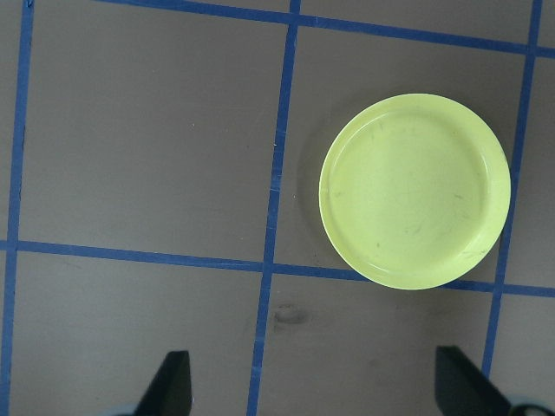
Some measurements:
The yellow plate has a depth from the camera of 39 centimetres.
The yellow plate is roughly 18 centimetres across.
